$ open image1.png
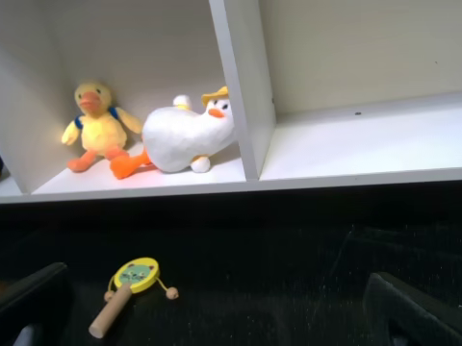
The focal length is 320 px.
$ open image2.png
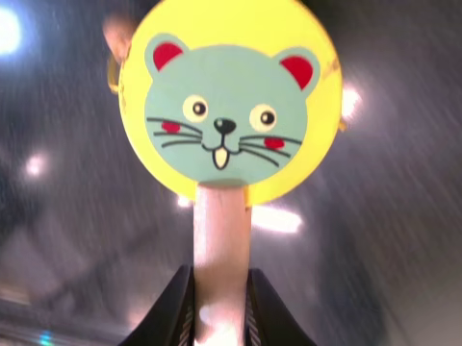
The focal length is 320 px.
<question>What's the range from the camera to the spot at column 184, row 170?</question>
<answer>8.1 cm</answer>
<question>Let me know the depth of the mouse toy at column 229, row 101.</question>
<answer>7.4 cm</answer>
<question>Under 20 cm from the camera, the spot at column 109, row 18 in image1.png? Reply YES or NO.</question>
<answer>NO</answer>
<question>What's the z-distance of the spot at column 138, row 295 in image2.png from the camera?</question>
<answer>23.1 cm</answer>
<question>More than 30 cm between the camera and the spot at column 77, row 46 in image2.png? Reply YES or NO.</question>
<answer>NO</answer>
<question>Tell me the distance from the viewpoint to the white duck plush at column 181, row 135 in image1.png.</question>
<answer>34.2 cm</answer>
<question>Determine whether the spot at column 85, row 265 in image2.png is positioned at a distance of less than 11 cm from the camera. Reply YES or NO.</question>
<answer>NO</answer>
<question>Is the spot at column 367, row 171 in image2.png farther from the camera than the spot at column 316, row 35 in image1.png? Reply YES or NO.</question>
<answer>NO</answer>
